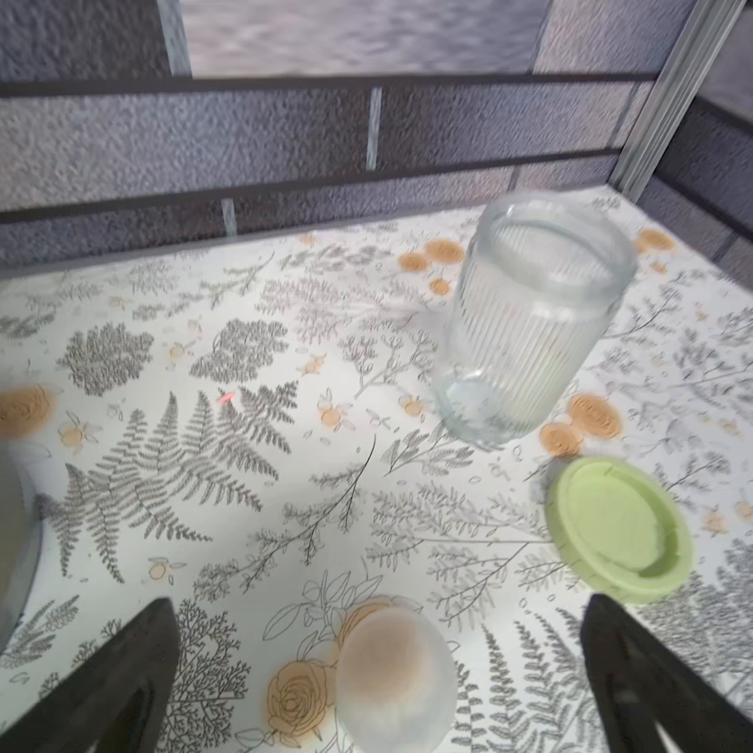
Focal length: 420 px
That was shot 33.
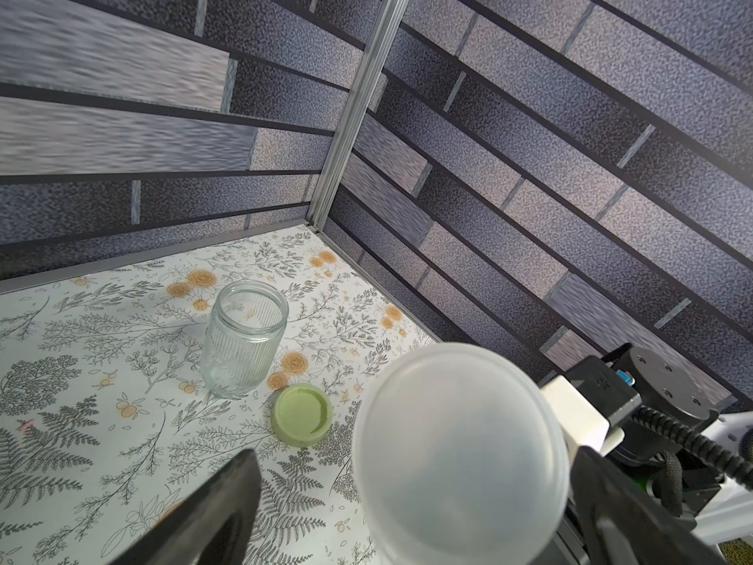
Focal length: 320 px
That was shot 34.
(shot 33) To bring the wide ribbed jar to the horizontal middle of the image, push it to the left.
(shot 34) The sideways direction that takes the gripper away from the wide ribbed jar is right.
